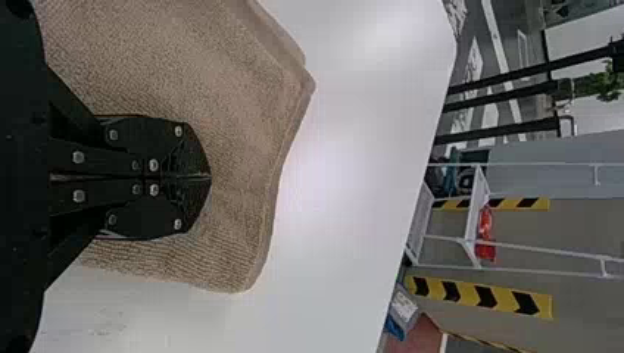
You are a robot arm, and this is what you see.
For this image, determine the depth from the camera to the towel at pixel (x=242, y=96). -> 22.9 cm
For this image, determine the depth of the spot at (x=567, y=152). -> 212.9 cm
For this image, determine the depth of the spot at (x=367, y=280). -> 37.1 cm
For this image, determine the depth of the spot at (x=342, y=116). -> 36.1 cm
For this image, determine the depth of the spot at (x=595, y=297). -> 151.5 cm
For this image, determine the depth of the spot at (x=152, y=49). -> 18.9 cm
